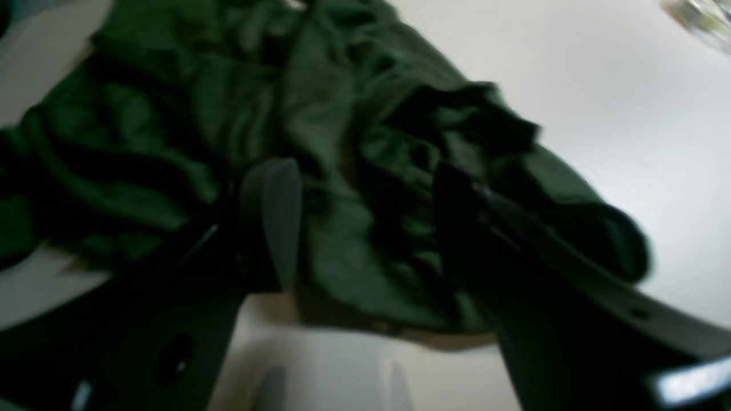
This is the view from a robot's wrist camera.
Would the surface at (4, 268) be more than 40cm from the camera in this shot? (Y/N) Answer: N
How far into the scene is the surface at (681, 104), counting from the camera, in centimetres? Answer: approx. 24.5cm
Quick one: the surface at (228, 167) nearer the lens than the surface at (551, 94)? (Y/N) Answer: Y
Along the viewing direction, how far away is the surface at (404, 324), in centimetres? Answer: approx. 16.0cm
The surface at (8, 48) is how far from the camera, in centimetres? Answer: approx. 29.8cm
How much is the distance from the surface at (228, 167) to the surface at (4, 268), in centimetres? Answer: approx. 15.4cm
Is the surface at (252, 153) less than 14cm away from where the picture was taken? (Y/N) Answer: N
